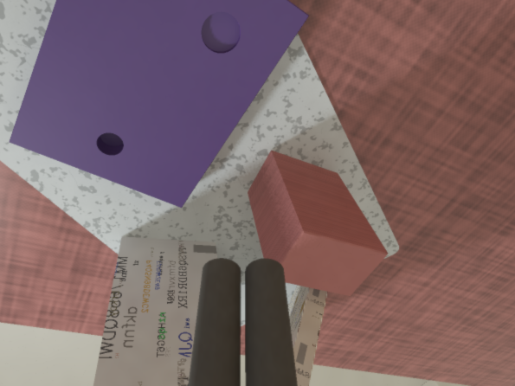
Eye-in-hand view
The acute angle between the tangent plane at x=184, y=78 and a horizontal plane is 0 deg.
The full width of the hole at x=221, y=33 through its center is 2.2 cm.
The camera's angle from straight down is 39 deg.
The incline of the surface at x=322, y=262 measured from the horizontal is 0 deg.
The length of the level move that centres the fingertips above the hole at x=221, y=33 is 2.3 cm.
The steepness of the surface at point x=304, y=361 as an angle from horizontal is 90 deg.
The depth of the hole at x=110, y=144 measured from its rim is 1.2 cm.
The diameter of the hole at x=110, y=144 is 1.6 cm.
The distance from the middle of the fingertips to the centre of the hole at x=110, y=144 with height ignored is 7.7 cm.
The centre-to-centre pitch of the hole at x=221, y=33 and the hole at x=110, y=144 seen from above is 9.7 cm.
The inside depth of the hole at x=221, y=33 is 0.3 cm.
